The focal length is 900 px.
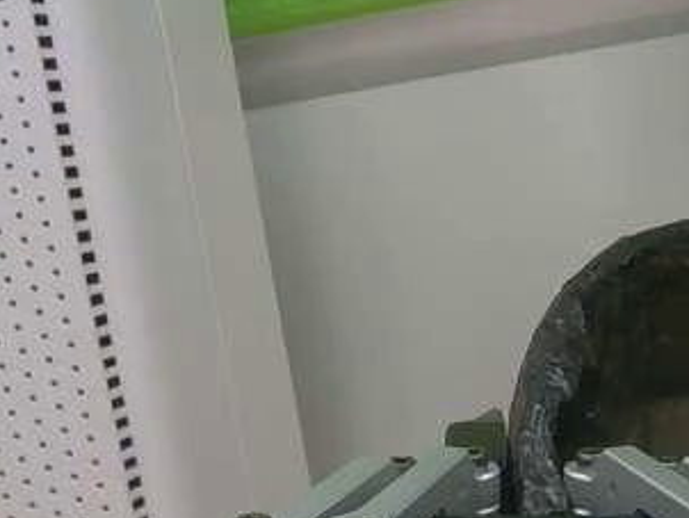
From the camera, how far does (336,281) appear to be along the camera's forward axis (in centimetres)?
113.1

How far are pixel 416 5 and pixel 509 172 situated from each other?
0.226m

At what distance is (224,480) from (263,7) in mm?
617

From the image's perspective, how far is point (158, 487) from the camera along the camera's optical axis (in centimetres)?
63.3

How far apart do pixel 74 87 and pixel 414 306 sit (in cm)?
59.4

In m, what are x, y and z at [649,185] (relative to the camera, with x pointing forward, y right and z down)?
(1.013, 0.355, -0.085)

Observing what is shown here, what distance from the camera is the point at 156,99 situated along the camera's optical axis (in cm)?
67.4

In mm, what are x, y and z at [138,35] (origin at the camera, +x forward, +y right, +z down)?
(659, -145, -159)

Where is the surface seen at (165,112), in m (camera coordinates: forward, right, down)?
(0.689, -0.131, -0.109)

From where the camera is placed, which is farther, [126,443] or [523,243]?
[523,243]

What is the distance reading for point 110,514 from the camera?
62.9 centimetres

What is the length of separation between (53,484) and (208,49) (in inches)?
14.72

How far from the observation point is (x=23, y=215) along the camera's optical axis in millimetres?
610

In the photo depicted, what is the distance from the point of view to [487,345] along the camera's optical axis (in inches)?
43.04

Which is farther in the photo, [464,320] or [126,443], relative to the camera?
[464,320]

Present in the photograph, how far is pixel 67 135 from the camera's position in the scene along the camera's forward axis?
0.602 meters

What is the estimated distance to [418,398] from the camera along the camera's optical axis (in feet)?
3.697

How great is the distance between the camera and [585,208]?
1.036 metres

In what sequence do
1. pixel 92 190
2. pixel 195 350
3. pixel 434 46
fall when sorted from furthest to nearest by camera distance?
pixel 434 46 → pixel 195 350 → pixel 92 190

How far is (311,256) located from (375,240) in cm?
8.4

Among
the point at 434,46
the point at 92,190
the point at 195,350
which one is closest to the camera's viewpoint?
the point at 92,190

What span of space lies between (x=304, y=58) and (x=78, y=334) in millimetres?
576

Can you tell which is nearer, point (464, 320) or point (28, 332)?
point (28, 332)
